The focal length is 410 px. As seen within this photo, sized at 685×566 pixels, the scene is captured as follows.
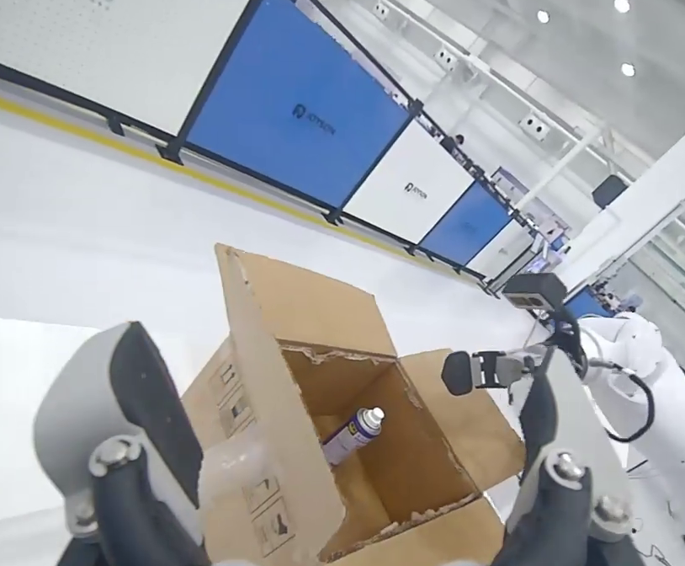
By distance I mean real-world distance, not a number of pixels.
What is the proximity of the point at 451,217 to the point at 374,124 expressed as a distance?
152.9 cm

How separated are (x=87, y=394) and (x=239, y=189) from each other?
278.4 cm

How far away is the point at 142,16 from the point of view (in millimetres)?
1929

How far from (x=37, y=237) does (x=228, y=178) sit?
1460mm

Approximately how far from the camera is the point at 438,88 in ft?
22.558

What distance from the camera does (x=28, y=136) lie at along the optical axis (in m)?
1.739

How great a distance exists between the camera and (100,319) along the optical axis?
127.7cm

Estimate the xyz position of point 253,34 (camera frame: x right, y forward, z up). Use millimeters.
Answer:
(-460, 2195, 1273)

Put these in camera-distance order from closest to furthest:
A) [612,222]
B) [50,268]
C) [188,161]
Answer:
[50,268] → [188,161] → [612,222]

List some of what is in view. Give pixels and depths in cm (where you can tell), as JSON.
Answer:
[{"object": "spray can", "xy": [346, 437], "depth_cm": 55.0}, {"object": "box", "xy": [271, 394]}]

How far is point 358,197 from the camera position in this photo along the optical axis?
11.016 feet

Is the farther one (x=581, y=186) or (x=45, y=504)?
(x=581, y=186)

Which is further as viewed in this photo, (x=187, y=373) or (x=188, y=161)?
(x=188, y=161)

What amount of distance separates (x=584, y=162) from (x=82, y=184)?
21.434 feet

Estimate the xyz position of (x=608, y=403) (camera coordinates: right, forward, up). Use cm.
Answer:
(35.6, 51.2, -16.1)

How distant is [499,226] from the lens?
4594 millimetres

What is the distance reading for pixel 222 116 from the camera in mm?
2406

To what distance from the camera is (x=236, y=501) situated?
1.152ft
